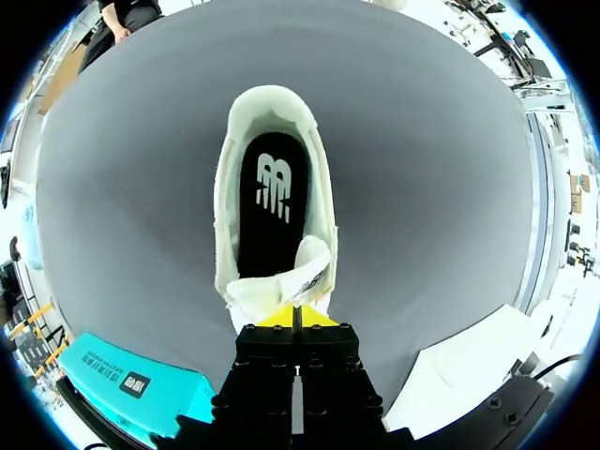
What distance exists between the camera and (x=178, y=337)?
0.233m

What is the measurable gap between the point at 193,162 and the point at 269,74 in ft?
0.453

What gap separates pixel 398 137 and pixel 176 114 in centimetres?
27.7

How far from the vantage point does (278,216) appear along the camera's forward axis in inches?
6.74

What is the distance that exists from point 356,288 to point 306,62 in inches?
11.50

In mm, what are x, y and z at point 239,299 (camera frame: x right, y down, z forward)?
(-34, 41, 108)

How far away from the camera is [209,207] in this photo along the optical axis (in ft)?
0.669

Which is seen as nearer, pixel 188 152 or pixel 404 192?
pixel 188 152

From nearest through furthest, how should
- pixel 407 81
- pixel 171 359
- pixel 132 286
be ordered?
pixel 407 81, pixel 132 286, pixel 171 359

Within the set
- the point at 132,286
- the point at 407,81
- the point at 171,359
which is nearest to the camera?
the point at 407,81

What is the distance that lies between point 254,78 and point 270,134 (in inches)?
4.20

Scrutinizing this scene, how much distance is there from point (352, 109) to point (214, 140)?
6.43 inches

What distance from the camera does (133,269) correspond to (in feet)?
0.687

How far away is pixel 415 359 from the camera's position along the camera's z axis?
0.896ft

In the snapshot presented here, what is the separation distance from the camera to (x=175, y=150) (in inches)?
7.43

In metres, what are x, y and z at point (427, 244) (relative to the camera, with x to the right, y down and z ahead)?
(0.177, 0.020, 0.231)

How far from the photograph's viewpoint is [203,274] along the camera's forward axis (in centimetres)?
21.7

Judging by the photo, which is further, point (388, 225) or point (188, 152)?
point (388, 225)

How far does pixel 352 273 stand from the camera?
22.8 centimetres

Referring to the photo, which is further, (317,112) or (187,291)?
(187,291)

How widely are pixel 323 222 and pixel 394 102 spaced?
0.202 metres

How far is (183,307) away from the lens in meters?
0.223

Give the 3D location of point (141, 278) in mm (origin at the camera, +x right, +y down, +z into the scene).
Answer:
(-226, 71, 212)
